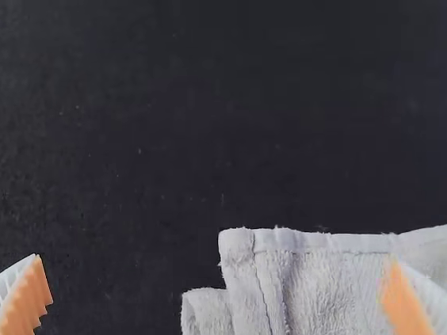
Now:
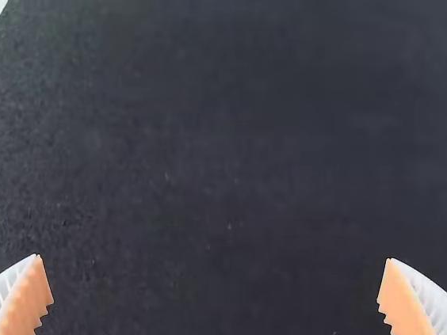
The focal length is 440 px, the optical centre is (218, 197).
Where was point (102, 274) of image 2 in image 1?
[11, 212]
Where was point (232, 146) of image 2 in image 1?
[146, 71]
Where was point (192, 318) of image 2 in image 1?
[101, 252]
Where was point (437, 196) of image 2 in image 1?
[381, 112]
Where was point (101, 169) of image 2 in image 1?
[14, 108]
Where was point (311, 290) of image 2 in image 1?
[234, 214]
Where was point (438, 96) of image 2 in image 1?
[381, 15]
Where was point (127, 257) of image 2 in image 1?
[35, 192]
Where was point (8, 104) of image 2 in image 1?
out of view
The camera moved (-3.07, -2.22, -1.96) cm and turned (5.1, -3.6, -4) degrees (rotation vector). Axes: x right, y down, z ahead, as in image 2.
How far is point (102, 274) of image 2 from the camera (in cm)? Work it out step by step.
In image 1: (11, 212)
Lens distortion: too large to triangulate
Estimated depth ≈ 22.0 cm
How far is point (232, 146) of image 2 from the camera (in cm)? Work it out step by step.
In image 1: (146, 71)
Lens distortion: too large to triangulate
Estimated depth ≈ 27.0 cm
